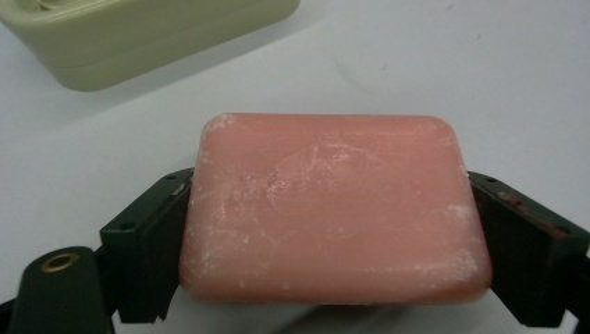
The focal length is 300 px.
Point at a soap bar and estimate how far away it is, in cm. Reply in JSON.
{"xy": [333, 220], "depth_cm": 6.7}
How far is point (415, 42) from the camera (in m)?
0.142
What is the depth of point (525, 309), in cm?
6.6
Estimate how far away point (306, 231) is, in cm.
6.6
